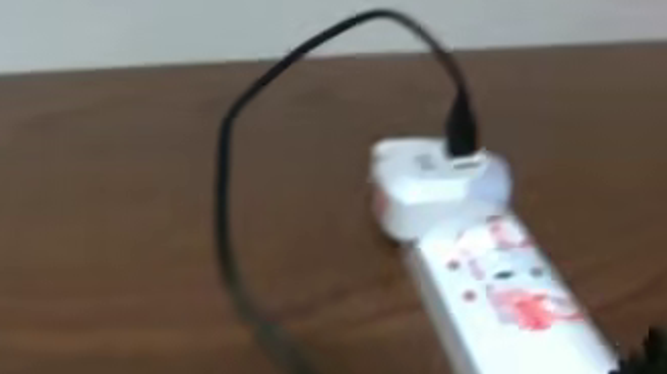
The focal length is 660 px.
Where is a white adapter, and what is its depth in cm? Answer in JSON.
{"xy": [434, 188], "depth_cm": 33.9}
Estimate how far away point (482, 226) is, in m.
0.353
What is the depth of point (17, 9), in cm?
57.4
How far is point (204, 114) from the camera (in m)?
0.535
